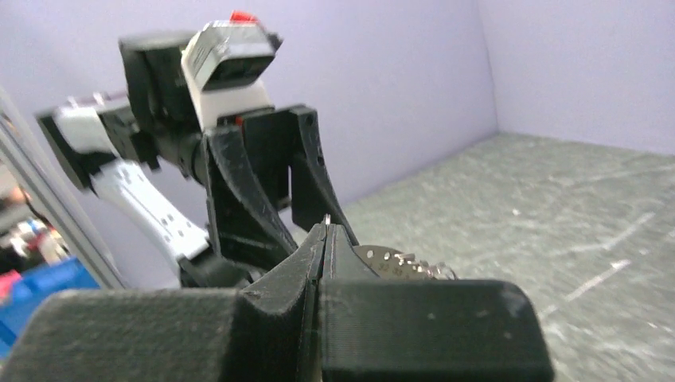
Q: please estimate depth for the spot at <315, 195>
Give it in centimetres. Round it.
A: 27cm
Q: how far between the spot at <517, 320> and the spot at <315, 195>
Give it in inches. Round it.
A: 9in
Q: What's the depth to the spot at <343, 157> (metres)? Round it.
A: 0.82m
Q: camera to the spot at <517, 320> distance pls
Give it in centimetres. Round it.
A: 3cm
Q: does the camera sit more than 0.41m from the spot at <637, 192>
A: yes
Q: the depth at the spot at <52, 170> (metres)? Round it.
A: 0.65m
